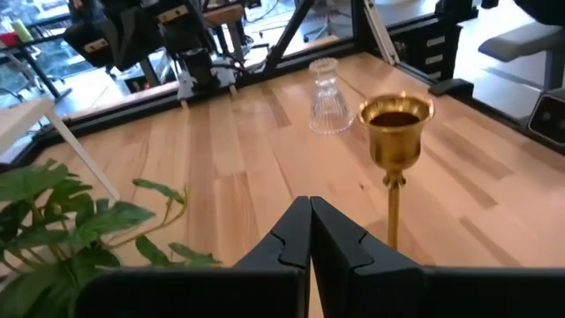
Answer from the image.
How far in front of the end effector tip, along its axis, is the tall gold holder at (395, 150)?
3.1 centimetres

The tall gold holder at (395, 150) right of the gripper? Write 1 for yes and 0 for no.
1

